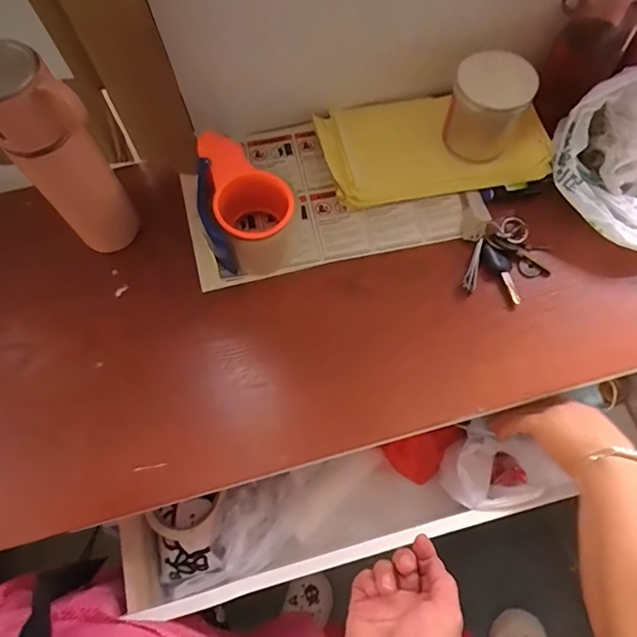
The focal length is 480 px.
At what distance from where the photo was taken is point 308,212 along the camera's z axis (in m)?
0.533

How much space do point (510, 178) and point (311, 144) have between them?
0.745 feet

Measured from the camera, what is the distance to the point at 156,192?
535mm

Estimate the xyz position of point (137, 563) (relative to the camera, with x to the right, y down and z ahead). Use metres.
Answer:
(-0.190, 0.256, 0.503)

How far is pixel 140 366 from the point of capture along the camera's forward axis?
0.482 m

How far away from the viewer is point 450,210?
534mm

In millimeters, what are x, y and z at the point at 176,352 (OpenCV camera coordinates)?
(-143, 35, 486)

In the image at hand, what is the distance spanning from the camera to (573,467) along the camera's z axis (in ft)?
1.396

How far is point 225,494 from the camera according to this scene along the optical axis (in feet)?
1.739

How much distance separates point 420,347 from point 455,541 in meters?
0.835

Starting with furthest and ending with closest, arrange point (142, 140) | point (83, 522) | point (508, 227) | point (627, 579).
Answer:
point (142, 140) > point (508, 227) > point (83, 522) > point (627, 579)

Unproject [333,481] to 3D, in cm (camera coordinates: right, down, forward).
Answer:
(1.8, 19.0, 56.0)

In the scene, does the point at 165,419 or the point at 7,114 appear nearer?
the point at 7,114

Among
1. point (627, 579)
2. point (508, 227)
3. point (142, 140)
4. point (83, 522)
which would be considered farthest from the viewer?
point (142, 140)

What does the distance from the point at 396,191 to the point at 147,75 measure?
0.289 metres

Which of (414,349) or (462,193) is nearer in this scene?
(414,349)

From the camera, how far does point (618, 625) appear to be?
30.8cm

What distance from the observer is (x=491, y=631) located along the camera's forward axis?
1.037 meters

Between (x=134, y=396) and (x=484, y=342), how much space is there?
1.162 ft

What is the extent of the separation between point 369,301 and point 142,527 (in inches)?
13.60

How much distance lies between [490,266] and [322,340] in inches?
7.67

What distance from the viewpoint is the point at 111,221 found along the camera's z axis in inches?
21.84
